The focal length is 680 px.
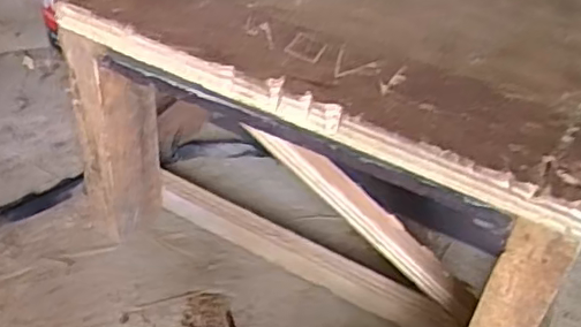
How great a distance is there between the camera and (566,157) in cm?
33.1

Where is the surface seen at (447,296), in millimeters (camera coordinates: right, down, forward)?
(107, 91, 462)

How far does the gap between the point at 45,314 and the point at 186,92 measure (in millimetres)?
217

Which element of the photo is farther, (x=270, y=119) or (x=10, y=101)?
(x=10, y=101)

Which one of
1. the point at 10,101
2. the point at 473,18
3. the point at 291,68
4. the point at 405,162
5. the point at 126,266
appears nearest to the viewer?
the point at 405,162

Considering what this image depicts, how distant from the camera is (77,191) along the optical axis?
57.0 centimetres

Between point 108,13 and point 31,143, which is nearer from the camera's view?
point 108,13

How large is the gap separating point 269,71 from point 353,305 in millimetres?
226

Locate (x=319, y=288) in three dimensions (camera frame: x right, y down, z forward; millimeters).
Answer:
(23, 98, 527)

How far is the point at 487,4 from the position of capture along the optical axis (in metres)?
0.433

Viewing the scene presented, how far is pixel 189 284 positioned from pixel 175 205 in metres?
0.075

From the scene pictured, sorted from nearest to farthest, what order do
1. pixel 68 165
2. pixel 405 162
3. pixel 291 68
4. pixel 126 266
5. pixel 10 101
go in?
1. pixel 405 162
2. pixel 291 68
3. pixel 126 266
4. pixel 68 165
5. pixel 10 101

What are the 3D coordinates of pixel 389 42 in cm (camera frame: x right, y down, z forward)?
(5.7, -7.1, 39.5)

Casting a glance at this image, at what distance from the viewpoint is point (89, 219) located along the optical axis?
1.822 feet

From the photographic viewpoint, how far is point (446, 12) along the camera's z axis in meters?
0.427

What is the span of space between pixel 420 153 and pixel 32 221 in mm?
353

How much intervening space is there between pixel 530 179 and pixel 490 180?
0.018 m

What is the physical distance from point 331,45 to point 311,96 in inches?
1.87

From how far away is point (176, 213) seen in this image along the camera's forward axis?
0.567 meters

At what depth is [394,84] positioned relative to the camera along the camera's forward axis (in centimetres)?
36.6

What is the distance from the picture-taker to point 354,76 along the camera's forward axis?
0.371m

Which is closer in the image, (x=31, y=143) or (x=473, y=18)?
(x=473, y=18)

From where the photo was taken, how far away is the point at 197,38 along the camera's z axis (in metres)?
0.386
